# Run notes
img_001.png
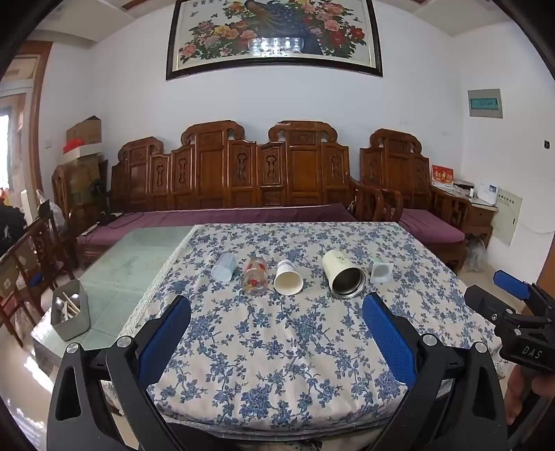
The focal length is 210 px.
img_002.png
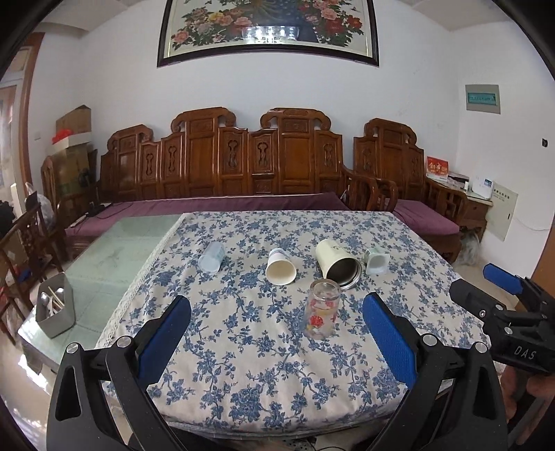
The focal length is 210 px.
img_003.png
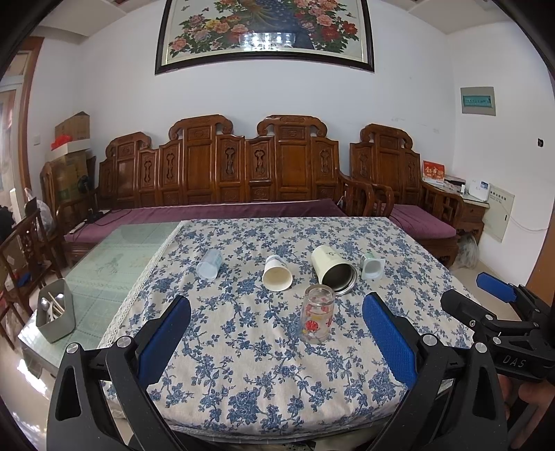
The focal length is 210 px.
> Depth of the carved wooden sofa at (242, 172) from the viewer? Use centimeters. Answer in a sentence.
The carved wooden sofa at (242, 172) sits 151.7 centimetres from the camera.
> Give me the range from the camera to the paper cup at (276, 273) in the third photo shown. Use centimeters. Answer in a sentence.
In camera coordinates, the paper cup at (276, 273) in the third photo shown has a depth of 50.1 centimetres.
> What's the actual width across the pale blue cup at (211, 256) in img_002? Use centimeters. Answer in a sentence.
For the pale blue cup at (211, 256) in img_002, the width is 5.6 centimetres.
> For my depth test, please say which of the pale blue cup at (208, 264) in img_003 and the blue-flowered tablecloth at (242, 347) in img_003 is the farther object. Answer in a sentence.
Between the pale blue cup at (208, 264) in img_003 and the blue-flowered tablecloth at (242, 347) in img_003, the more distant from the lens is the pale blue cup.
